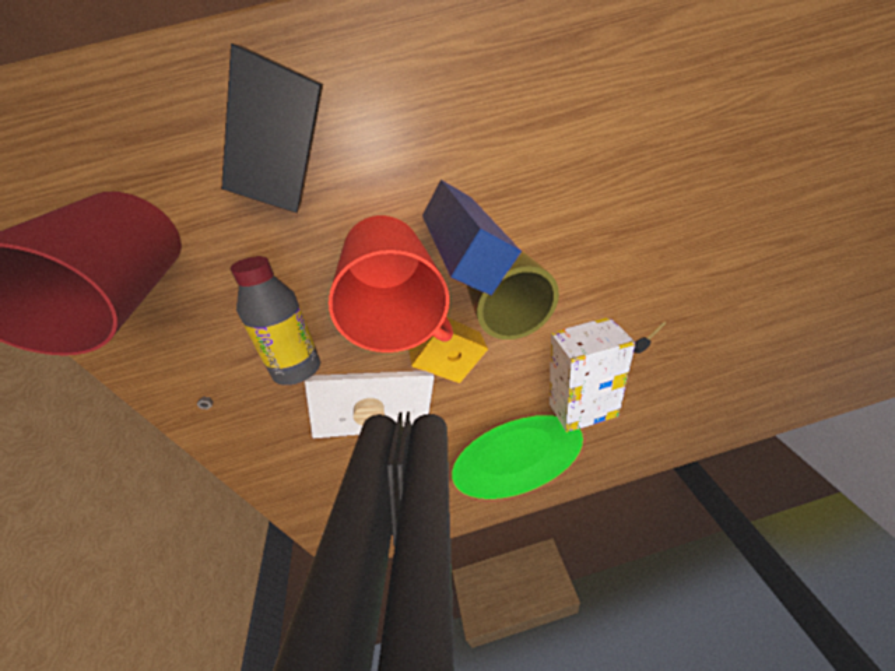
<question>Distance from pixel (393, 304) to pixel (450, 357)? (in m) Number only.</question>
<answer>0.103</answer>
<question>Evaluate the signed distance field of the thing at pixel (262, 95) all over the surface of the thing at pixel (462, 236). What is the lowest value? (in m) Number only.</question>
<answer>0.100</answer>
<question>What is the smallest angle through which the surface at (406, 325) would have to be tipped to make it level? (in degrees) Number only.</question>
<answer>86</answer>
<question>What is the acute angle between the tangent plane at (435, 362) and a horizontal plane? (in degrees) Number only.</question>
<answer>0</answer>
